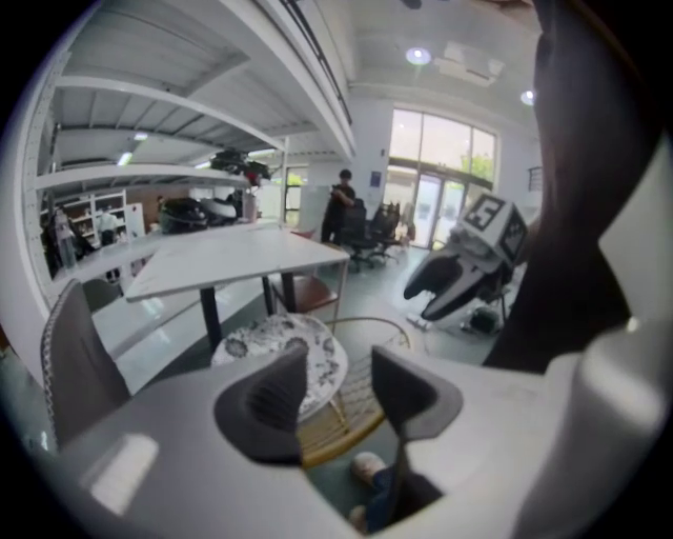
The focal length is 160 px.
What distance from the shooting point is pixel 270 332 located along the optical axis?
543 mm

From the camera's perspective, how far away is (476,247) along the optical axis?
0.586 feet

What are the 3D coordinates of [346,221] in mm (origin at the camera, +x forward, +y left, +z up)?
(2314, -117, 707)

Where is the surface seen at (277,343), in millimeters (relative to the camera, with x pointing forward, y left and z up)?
(509, 218, -267)

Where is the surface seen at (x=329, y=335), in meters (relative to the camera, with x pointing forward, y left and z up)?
(0.527, 0.032, -0.233)

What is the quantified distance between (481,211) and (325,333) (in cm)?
54.2

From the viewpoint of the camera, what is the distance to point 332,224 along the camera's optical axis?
2441 millimetres

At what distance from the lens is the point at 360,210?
7.698 feet

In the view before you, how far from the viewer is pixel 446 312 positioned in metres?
0.180

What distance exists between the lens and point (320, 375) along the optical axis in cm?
42.9

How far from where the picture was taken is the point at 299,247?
2.130 feet

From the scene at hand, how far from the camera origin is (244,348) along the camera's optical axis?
1.503 ft

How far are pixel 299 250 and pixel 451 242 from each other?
1.722ft

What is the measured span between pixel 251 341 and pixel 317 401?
303 millimetres

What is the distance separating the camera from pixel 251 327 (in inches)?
21.01

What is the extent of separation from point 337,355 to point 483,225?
511 millimetres
